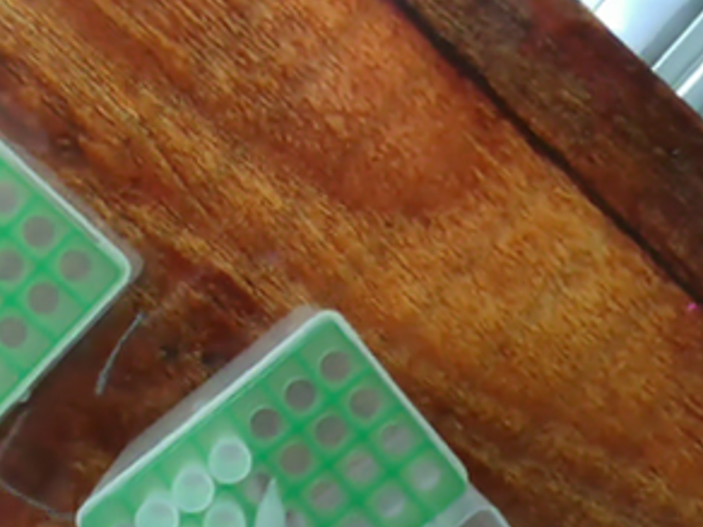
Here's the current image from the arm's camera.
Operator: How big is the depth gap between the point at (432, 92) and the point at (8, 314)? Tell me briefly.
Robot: Around 146 millimetres deeper.
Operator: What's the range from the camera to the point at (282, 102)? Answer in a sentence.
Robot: The camera is 523 millimetres from the point at (282, 102).
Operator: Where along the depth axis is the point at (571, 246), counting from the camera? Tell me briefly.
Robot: Roughly 540 millimetres.
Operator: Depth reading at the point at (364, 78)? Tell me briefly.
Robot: 527 millimetres.
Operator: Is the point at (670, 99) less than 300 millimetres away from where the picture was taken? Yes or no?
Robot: no
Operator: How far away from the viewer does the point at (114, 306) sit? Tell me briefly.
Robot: Roughly 516 millimetres from the viewpoint.
